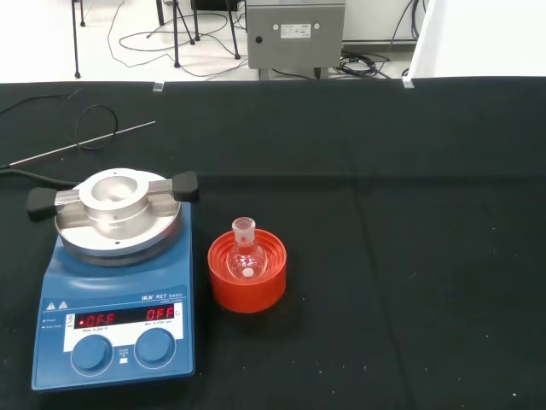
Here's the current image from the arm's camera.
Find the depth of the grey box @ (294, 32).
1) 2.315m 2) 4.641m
1
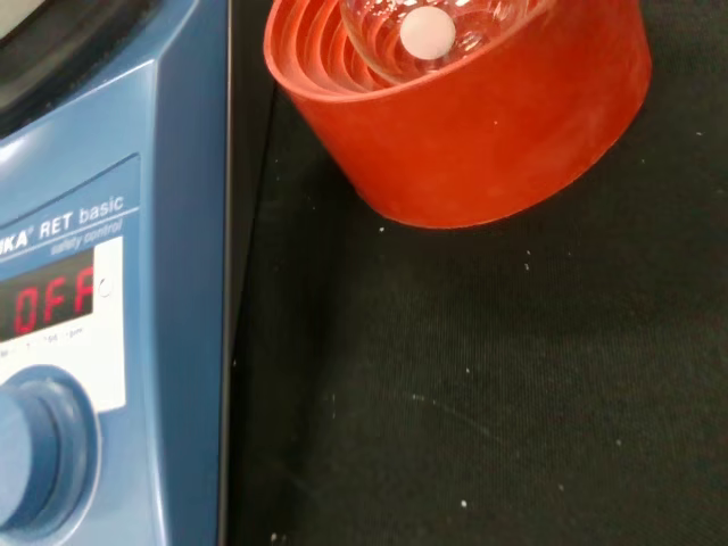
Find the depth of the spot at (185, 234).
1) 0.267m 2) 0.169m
2
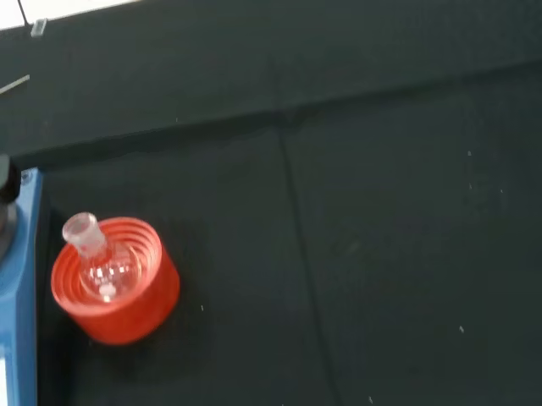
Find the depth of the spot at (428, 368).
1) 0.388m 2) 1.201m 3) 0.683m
1
